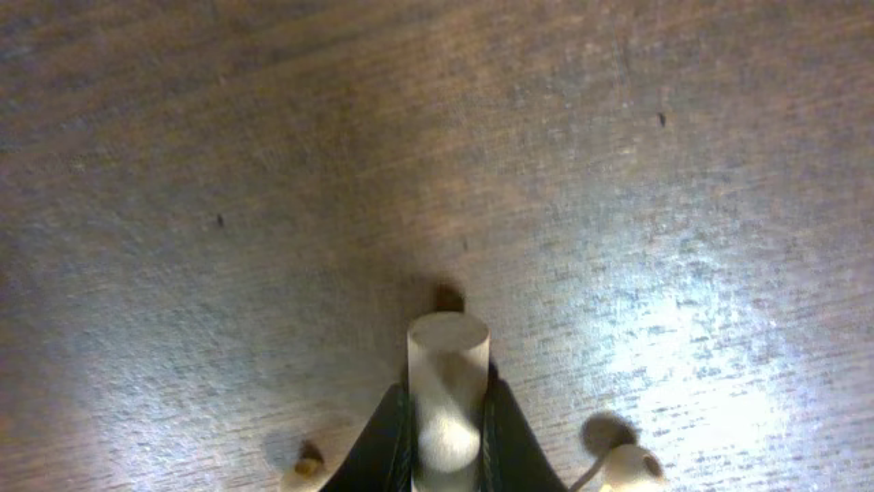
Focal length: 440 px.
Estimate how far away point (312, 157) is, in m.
0.08
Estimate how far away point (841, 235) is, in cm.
8.5
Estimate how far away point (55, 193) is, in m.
0.08
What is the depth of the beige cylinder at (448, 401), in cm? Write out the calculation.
True size ≈ 1.3 cm
Edge pixels: (414, 401), (482, 401)
Apparent size = 482 − 414 = 68 px
Depth = focal length × true size / apparent size = 440 × 1.3 / 68 = 8.4 cm
